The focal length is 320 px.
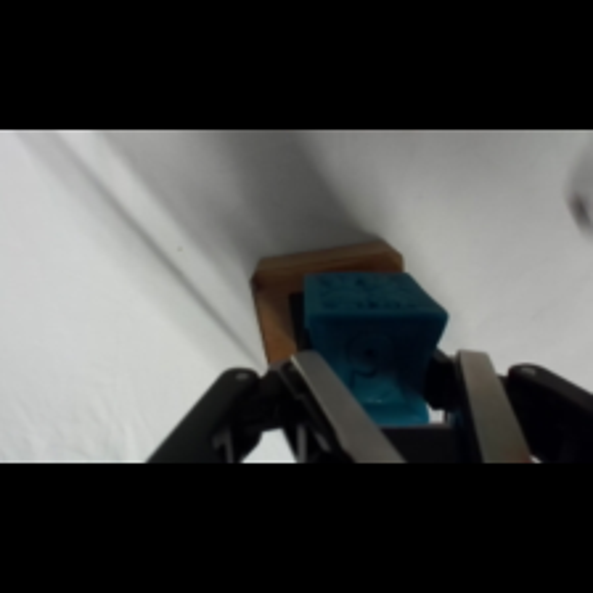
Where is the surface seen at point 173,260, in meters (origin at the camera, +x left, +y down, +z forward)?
(0.084, -0.027, 0.218)

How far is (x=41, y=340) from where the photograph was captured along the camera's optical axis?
240 millimetres

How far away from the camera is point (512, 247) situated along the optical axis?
0.21 metres

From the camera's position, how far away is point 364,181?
7.81 inches

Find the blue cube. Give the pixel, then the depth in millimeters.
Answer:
[371, 332], 124 millimeters

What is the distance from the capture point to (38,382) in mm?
254

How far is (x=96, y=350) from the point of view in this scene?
243 millimetres

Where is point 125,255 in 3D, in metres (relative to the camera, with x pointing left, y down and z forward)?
(0.116, -0.031, 0.217)

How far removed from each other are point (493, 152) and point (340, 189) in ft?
0.30

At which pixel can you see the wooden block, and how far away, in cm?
(281,308), 18.8 cm

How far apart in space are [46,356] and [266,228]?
0.20 m

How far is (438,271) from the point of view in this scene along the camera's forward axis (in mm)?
218

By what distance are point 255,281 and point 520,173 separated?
174 mm

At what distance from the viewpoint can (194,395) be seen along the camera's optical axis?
0.843 ft

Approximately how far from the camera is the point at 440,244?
0.694 ft

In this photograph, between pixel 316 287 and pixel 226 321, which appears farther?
pixel 226 321

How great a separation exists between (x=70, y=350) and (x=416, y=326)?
25.1cm

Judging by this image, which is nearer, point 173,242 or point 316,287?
point 316,287

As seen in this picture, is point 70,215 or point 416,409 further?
point 70,215
